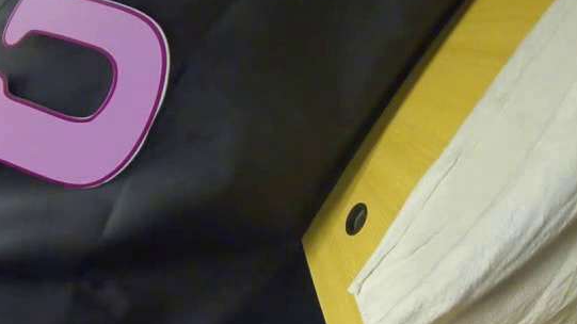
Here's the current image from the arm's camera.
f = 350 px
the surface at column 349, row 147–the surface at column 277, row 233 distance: 0.22 meters
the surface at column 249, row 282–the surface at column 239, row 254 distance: 0.07 meters
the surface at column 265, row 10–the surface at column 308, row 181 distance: 0.32 meters
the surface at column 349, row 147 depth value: 0.58 meters
